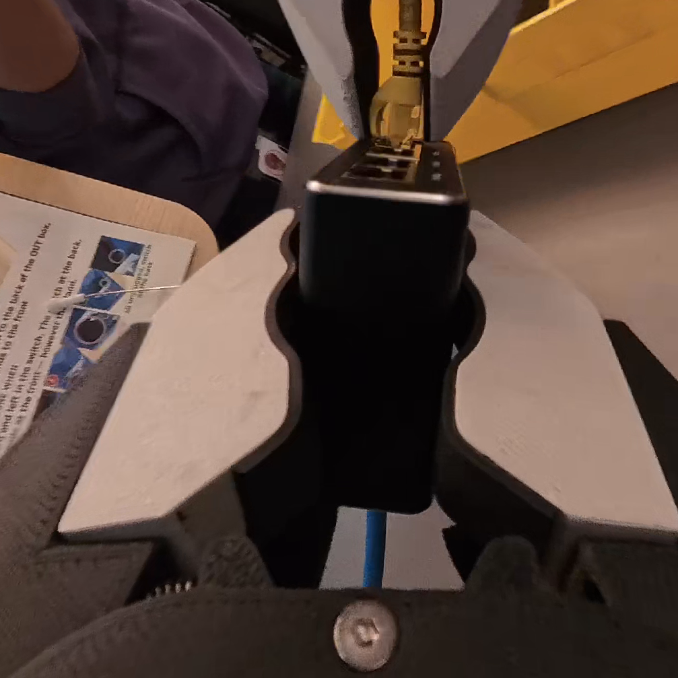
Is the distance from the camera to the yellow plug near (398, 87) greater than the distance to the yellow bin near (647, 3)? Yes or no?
no
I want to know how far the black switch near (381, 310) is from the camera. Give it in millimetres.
Somewhere near 92 mm.
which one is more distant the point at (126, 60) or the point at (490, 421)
The point at (126, 60), by depth.
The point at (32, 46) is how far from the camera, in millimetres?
Approximately 444 mm.
